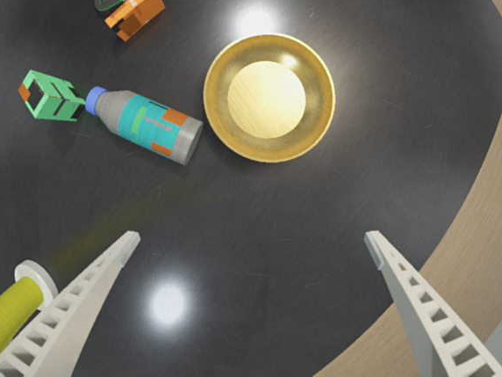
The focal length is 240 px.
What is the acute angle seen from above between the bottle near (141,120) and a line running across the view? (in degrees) 24°
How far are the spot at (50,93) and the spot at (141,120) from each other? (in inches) 4 inches
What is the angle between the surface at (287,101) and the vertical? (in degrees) 90°
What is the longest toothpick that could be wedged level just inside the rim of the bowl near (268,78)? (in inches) 5 inches
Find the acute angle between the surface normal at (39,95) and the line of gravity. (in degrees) 1°
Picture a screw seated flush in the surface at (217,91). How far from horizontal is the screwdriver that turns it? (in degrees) 46°
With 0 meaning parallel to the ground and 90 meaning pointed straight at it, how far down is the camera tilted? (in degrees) 77°
